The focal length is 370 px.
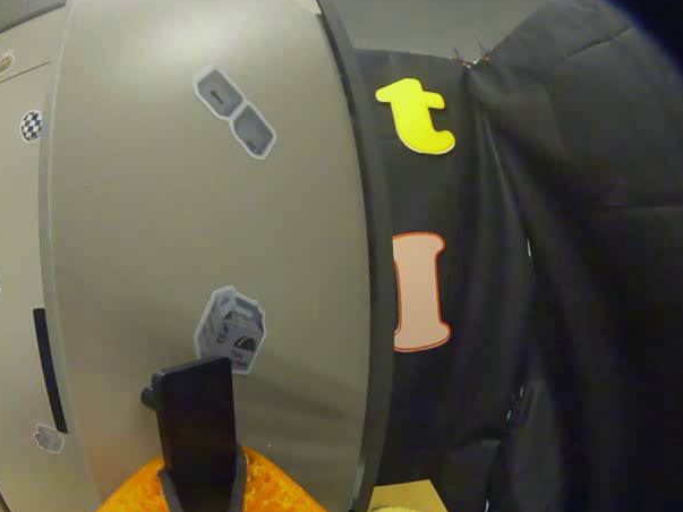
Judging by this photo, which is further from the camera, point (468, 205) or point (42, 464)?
point (468, 205)

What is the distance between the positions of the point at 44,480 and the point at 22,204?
1.342 ft

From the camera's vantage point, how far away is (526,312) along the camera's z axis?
2.807 feet

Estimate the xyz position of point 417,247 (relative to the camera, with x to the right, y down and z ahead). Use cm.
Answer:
(16.8, -2.4, 78.9)

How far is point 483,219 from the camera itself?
82.2 centimetres

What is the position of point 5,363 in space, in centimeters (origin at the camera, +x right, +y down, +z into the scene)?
(-36.9, 13.2, 26.1)

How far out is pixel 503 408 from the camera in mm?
853

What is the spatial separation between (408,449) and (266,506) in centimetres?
85.7

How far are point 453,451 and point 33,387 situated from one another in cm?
95.9

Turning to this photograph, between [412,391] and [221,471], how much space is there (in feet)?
2.483

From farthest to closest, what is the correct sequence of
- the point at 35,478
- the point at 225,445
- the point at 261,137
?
1. the point at 35,478
2. the point at 261,137
3. the point at 225,445

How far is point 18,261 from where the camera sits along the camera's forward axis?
0.899 feet

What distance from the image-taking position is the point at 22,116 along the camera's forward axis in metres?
0.271

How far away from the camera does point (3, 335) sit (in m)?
0.263

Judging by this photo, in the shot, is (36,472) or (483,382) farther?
(483,382)

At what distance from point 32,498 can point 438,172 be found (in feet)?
3.352

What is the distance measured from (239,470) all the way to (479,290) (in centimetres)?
79.8

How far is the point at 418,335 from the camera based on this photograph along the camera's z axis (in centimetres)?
79.1

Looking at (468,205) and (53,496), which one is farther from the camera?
(468,205)

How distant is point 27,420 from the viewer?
263 mm

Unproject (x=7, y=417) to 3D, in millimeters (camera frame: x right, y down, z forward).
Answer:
(-385, 218, 254)

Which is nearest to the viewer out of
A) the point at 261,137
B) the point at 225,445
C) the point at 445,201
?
the point at 225,445

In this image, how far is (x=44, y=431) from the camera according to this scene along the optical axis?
10.56 inches
